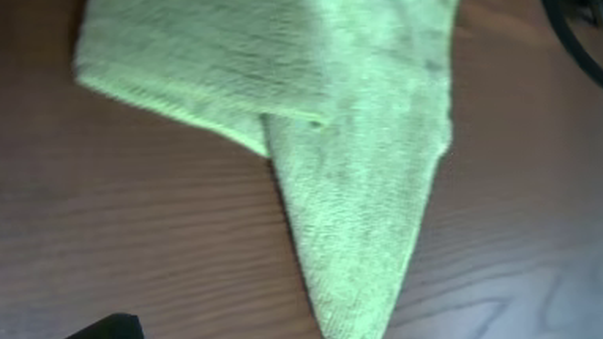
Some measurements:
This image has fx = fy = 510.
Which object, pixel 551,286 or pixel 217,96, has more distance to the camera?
Pixel 551,286, I'd say.
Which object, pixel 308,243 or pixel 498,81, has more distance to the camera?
Pixel 498,81, I'd say.
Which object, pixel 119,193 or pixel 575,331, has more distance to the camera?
Pixel 575,331, I'd say.
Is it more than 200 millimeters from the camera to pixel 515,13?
Yep.
